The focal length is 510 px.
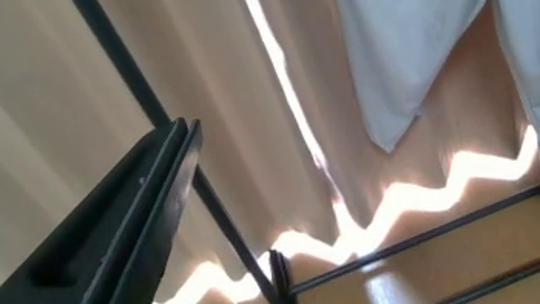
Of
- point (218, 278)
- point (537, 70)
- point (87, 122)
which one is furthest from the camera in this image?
point (218, 278)

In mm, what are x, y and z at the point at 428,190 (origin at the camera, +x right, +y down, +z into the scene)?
(323, 78, 993)

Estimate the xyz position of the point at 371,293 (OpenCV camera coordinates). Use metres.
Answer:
(0.195, 0.272, 0.946)

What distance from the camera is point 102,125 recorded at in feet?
2.565

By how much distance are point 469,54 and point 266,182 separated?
1.374ft

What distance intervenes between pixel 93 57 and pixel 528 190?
823 mm

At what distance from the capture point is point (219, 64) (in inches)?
29.93

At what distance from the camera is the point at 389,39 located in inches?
24.65

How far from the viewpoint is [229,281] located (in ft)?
3.478

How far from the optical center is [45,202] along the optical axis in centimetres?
85.4

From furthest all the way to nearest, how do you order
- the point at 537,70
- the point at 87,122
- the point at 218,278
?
the point at 218,278, the point at 87,122, the point at 537,70

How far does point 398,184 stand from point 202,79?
44.6 cm

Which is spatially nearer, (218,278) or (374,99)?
(374,99)

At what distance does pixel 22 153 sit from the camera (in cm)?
79.6

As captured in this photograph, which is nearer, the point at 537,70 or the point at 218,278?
the point at 537,70

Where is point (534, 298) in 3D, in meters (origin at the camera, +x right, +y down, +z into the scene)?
(0.464, 0.259, 0.825)

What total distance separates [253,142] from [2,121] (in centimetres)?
35.6

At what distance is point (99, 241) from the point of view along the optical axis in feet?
0.437

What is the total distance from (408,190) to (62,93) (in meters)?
0.640

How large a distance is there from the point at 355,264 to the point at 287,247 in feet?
0.479

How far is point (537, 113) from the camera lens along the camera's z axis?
0.593 metres

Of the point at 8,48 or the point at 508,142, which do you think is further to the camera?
the point at 508,142

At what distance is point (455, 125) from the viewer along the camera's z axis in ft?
2.984
